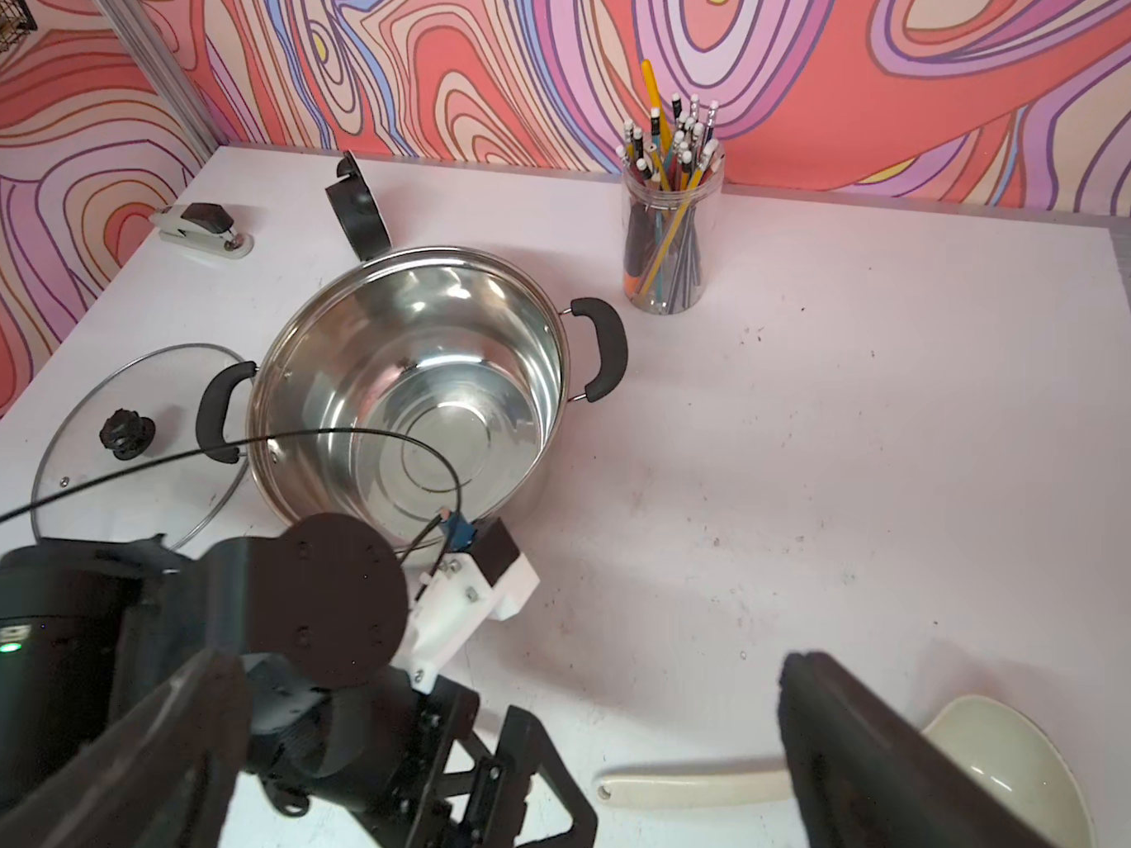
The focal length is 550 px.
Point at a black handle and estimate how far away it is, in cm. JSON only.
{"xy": [216, 395], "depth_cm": 45.3}
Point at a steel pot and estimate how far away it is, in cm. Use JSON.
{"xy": [426, 351], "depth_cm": 57.4}
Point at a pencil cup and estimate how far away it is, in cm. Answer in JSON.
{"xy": [668, 220], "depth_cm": 48.0}
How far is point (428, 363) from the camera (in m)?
0.578
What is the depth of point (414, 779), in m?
0.239
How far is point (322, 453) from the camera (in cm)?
51.2
